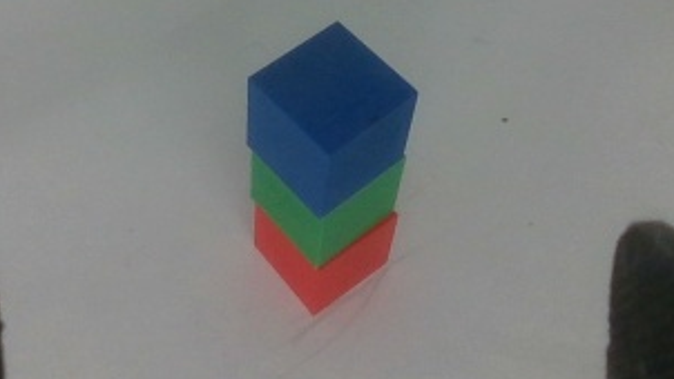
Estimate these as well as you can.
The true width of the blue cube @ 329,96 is 2.7 inches.
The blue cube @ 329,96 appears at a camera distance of 16.2 inches.
